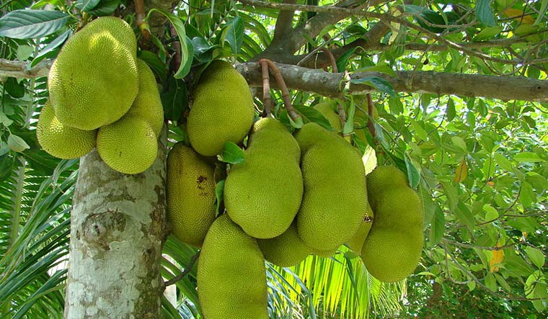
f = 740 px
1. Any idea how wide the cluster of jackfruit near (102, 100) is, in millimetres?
448 millimetres.
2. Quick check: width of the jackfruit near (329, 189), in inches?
8 inches.
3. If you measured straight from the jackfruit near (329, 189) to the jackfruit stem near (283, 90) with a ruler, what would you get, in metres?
0.50 metres.
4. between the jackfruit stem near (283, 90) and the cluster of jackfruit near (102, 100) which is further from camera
The jackfruit stem.
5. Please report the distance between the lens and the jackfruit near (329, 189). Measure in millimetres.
2445 millimetres.
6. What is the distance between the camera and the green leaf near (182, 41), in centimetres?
232 centimetres.
